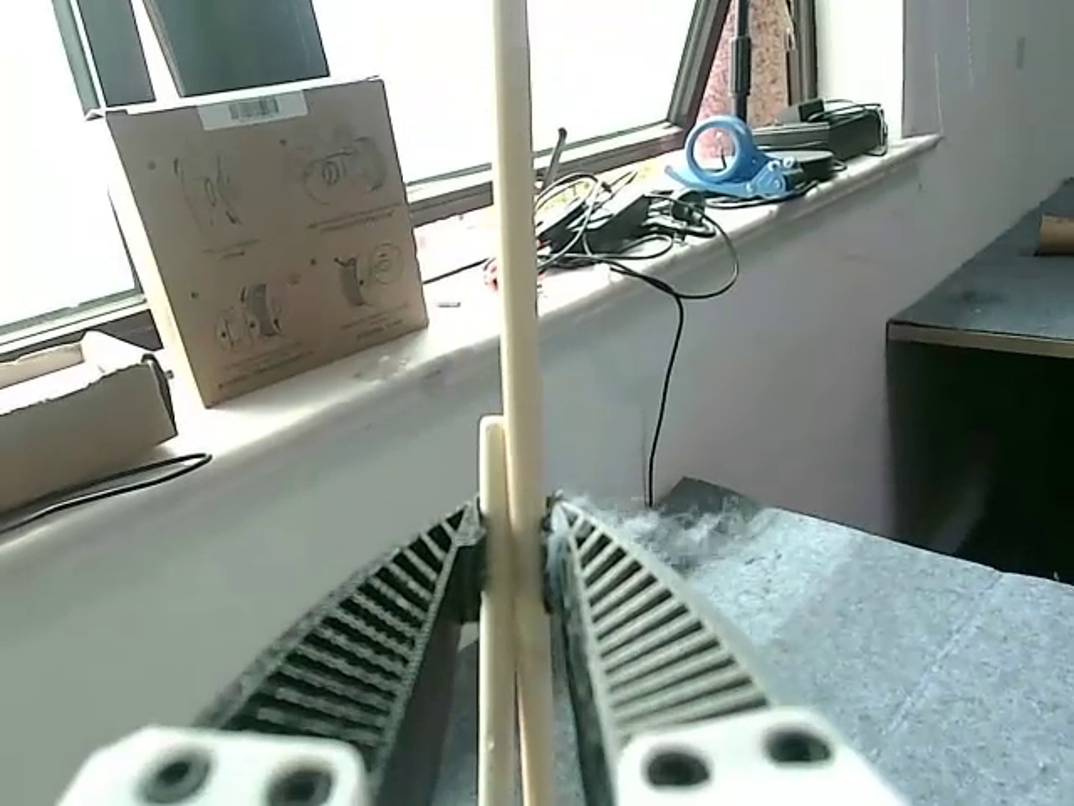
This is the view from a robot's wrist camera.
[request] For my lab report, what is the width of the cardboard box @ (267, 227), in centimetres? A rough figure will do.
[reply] 19
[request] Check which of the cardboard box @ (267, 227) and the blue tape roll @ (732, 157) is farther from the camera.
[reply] blue tape roll
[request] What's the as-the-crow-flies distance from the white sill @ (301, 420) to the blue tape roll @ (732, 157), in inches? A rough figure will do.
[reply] 25
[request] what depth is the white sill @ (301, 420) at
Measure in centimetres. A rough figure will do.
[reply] 47
